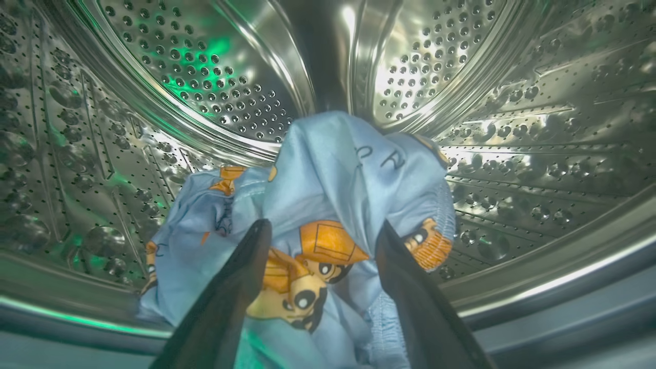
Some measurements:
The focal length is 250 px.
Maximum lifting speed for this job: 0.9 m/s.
1. I want to know how far the spot at pixel (583,247) is from the camera.
about 11.4 cm
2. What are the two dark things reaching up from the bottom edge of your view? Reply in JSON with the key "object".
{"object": "gripper fingers"}
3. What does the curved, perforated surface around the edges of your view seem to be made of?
It seems to be made of shiny metal, probably stainless steel.
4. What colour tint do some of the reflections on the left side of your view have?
Some of the reflections on the left have a green tint.
5. Would you say the washing machine at pixel (512,153) is behind the spot at pixel (598,87), depth-wise, from the camera's view? (Y/N)
Y
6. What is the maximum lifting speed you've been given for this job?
The maximum lifting speed is 0.9 m/s.
